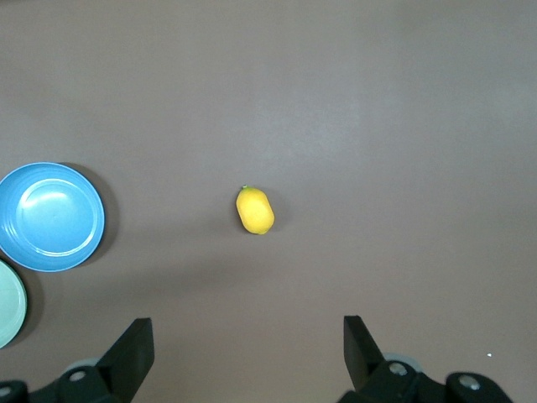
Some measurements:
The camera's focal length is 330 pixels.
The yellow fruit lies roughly 39.8 centimeters from the fingertips.
